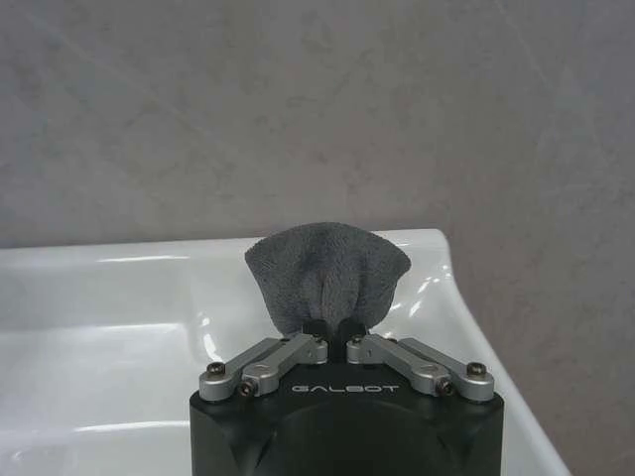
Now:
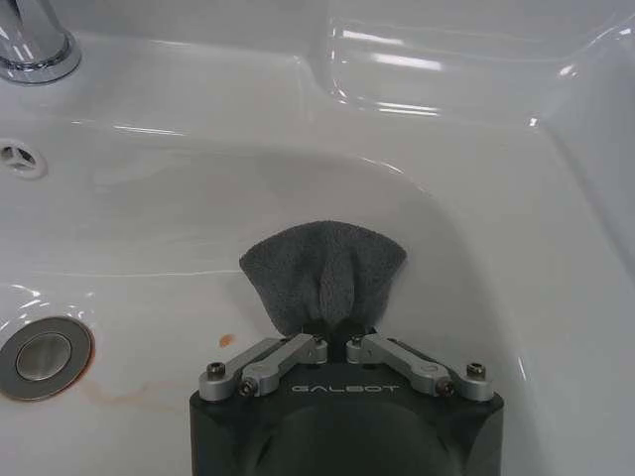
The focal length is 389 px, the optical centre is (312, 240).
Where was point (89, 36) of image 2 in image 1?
out of view
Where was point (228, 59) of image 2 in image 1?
[113, 339]
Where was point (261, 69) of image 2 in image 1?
[141, 344]
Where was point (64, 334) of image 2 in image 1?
out of view
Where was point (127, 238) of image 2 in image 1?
out of view
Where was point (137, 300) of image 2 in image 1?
out of view
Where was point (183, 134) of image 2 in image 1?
[54, 432]
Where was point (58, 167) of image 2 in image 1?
out of view
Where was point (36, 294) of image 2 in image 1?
out of view
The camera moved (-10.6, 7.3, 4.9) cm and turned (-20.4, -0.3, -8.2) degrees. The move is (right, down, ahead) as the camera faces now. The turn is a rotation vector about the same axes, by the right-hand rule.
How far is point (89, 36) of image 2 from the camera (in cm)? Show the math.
Same point in image 1: out of view, so can't triangulate
Depth ≈ 27.1 cm
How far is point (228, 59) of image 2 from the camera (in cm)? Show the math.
Same point in image 1: (113, 339)
Lens distortion: small
Without the rotation = (113, 339) rotated by (20.4, 0.3, 8.2) degrees = (116, 170)
Shift in x = 116 - 228 = -112 px
Pixels from centre = 116 - 312 = -196 px
Depth = (focal length × move right - pixels from centre × move ahead) / shift = (389 × (-10.6) - (-196) × 4.9) / (-112) = (-4123.4 - (-960.4)) / (-112) = -3163 / (-112) = 28.2 cm
